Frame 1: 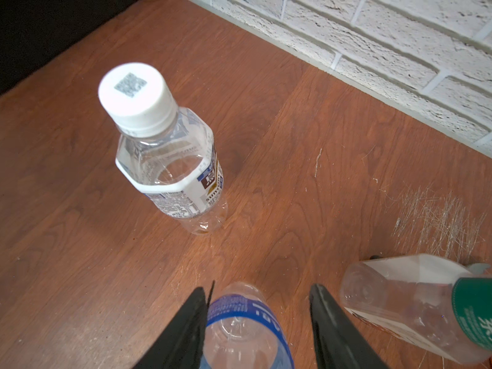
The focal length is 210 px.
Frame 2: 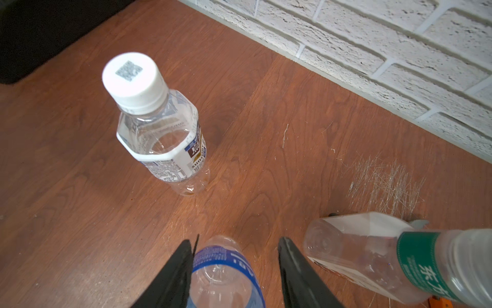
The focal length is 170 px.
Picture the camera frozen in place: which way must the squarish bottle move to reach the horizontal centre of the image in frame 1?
right
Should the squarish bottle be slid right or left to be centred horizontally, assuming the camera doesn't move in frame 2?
right
